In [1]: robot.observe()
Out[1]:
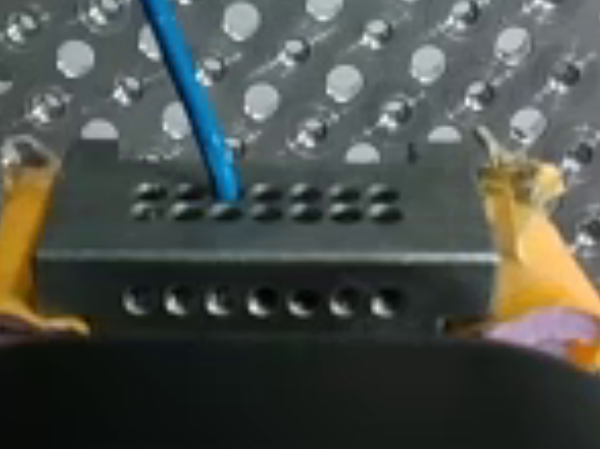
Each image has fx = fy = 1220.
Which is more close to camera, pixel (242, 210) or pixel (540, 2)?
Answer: pixel (242, 210)
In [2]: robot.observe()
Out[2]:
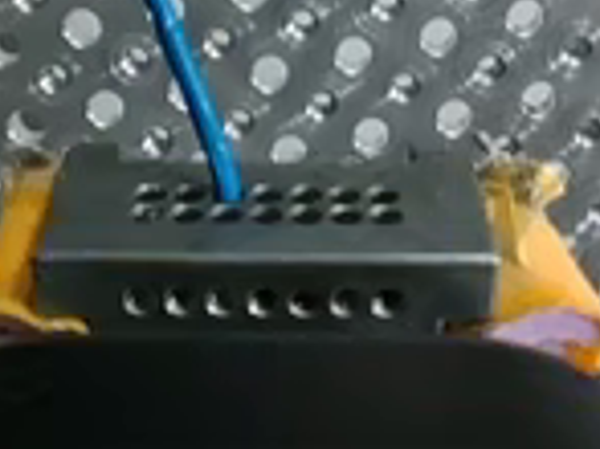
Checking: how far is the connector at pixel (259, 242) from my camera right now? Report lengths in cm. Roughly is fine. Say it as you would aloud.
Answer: thirteen centimetres
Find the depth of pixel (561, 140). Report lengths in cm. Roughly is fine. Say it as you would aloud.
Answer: twenty-nine centimetres
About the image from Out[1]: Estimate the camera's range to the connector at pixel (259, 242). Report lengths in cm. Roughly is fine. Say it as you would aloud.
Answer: twelve centimetres
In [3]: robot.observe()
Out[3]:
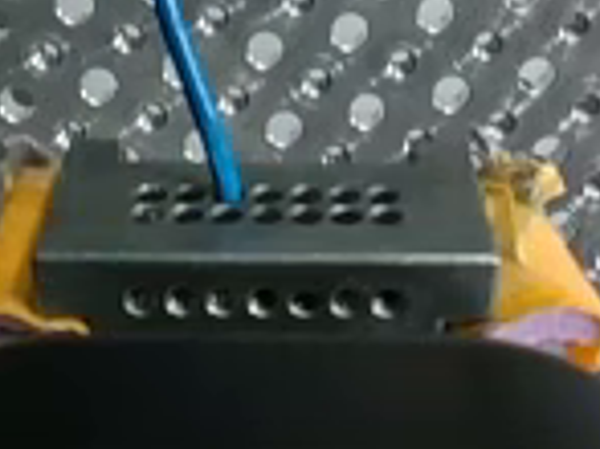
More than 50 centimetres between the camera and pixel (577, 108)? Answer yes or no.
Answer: no
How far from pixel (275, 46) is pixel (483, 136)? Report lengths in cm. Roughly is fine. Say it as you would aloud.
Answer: five centimetres
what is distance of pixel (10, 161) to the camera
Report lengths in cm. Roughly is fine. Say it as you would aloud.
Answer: twenty-nine centimetres
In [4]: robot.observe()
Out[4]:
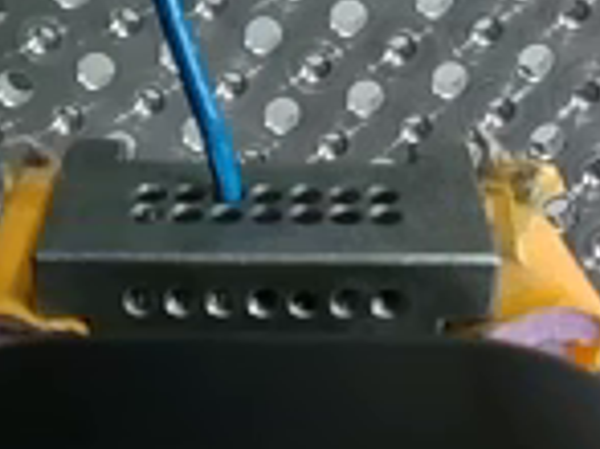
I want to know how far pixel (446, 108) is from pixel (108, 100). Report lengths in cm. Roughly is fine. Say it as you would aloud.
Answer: eight centimetres
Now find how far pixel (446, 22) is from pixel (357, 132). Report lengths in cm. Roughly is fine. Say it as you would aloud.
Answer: three centimetres
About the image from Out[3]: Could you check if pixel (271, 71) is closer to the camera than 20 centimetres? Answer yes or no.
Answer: no
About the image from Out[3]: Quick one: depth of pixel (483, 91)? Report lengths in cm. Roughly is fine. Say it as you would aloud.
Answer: twenty-eight centimetres
